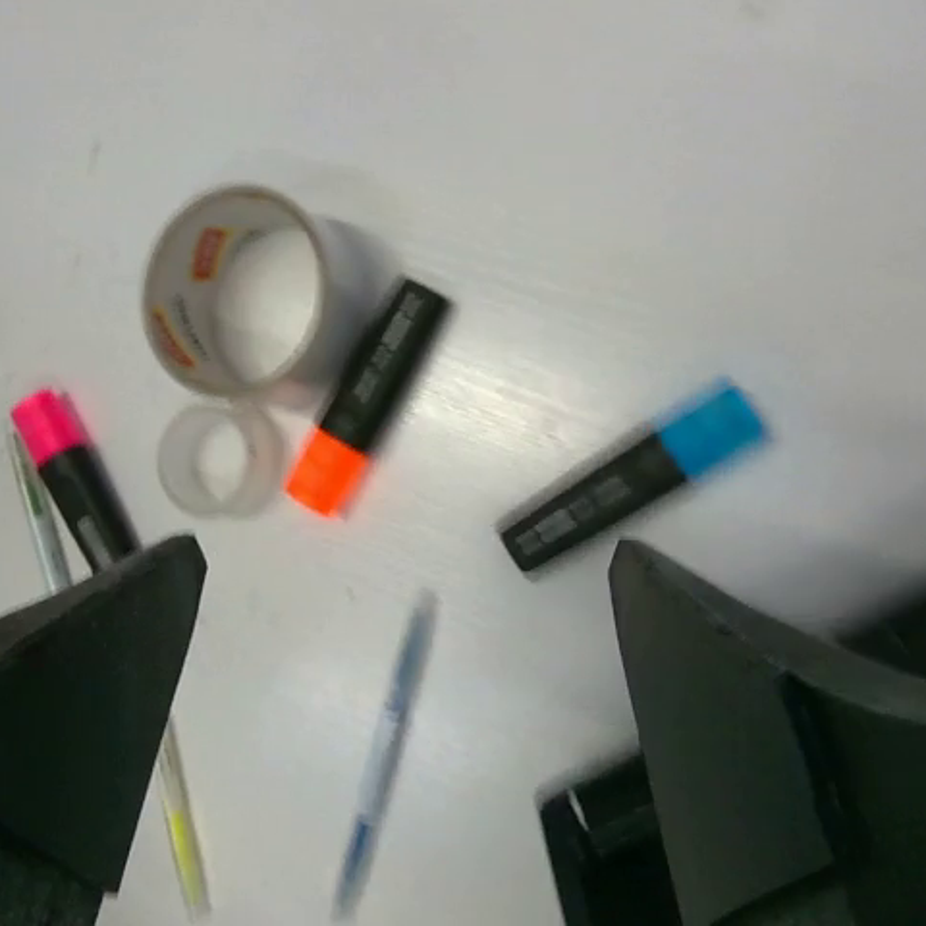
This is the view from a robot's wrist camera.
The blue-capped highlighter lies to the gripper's right.
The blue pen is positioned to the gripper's left.
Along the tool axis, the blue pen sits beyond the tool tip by 0.03 meters.
